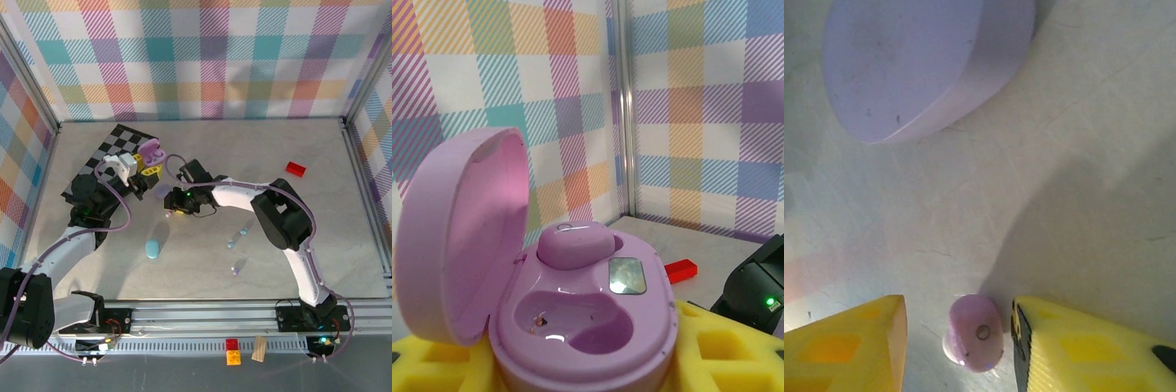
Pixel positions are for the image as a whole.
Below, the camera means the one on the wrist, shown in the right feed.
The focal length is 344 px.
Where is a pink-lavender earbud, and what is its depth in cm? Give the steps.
Position in the image: (974, 331)
Endpoints: (969, 369), (983, 296)
Size in pixels = √((983 − 969)² + (369 − 296)²) = 74 px
Real size ≈ 2.0 cm
Depth = focal length × real size ÷ size in pixels = 344 × 2.0 ÷ 74 = 9.3 cm
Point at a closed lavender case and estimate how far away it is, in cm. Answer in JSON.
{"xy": [932, 52], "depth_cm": 6.5}
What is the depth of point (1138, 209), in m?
0.07
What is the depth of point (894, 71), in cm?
7.3
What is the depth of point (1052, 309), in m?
0.08
